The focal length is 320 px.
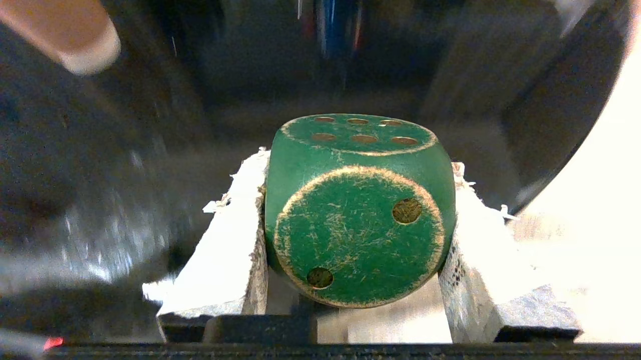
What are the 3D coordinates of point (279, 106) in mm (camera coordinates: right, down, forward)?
(-38, -68, 294)

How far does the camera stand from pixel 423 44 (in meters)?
0.316

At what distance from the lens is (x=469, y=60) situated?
1.009 ft

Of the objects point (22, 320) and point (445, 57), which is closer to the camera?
point (22, 320)

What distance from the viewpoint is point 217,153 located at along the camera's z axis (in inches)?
10.96

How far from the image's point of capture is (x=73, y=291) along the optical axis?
23.7cm

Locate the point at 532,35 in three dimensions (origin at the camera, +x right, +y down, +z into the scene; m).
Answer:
(0.210, -0.146, 0.317)

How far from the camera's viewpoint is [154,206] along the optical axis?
0.262 m

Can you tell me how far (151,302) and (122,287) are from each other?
2.6cm

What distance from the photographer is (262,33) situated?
324mm

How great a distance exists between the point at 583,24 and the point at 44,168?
522 millimetres

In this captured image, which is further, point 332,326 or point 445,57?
point 445,57

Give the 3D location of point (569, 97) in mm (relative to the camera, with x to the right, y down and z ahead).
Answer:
(229, -78, 294)

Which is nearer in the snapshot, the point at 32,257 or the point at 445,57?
the point at 32,257

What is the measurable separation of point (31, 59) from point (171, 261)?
0.854 ft

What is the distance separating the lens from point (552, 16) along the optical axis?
319mm

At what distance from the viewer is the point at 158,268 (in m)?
0.243

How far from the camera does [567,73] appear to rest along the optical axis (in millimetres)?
302

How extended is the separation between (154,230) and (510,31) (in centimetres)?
37.8

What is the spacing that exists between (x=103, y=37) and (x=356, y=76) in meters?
0.236

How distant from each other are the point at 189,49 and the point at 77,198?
170 mm
